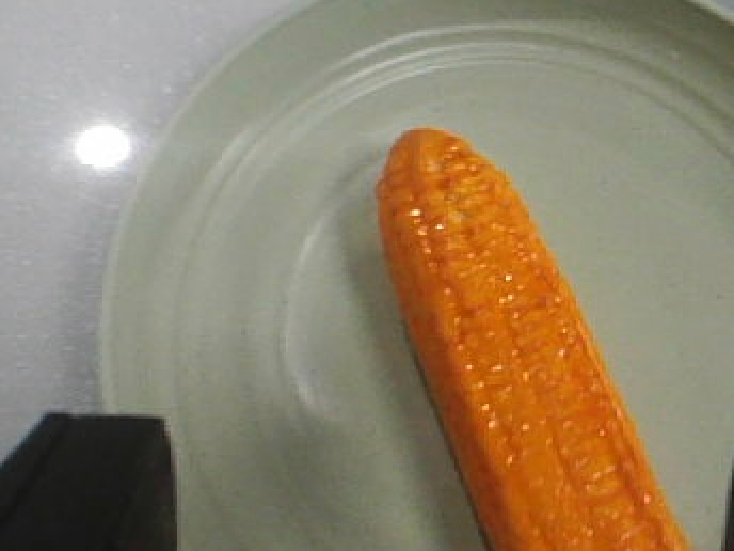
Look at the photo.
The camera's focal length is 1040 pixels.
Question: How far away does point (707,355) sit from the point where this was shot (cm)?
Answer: It's 26.2cm away.

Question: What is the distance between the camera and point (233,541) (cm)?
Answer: Close to 23.7cm.

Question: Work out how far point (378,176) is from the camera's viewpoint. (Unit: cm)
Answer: 27.8cm.

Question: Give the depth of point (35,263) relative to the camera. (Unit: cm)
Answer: About 27.6cm.

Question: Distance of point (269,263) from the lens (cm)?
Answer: I'd say 26.7cm.

